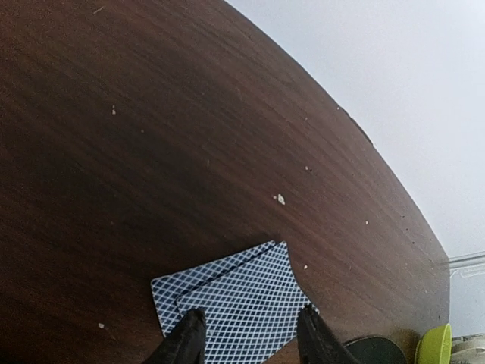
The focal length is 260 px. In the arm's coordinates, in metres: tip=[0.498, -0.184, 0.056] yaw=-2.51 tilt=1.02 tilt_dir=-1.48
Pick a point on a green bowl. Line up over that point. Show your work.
Green bowl: at (433, 350)
Going straight down, the gripper lands at: (200, 310)
Error right in the image ~ 0.366 m
Error up in the image ~ -0.116 m
Image right, in the arm's axes = (cos(yaw), sin(yaw)) = (cos(-2.51), sin(-2.51)) = (-0.807, -0.590)
Image up, in the arm's axes = (-sin(yaw), cos(yaw)) = (0.590, -0.807)
Move = error right * image right + error up * image up = 0.366 * (-0.807, -0.590) + (-0.116) * (0.590, -0.807) = (-0.364, -0.122) m
Goal = tip + move = (0.498, -0.184) + (-0.364, -0.122) = (0.134, -0.306) m
Length of the move = sqrt((-0.364)**2 + (-0.122)**2) = 0.384 m
Lined up already (within 0.02 m)? 0.384 >= 0.02, so no
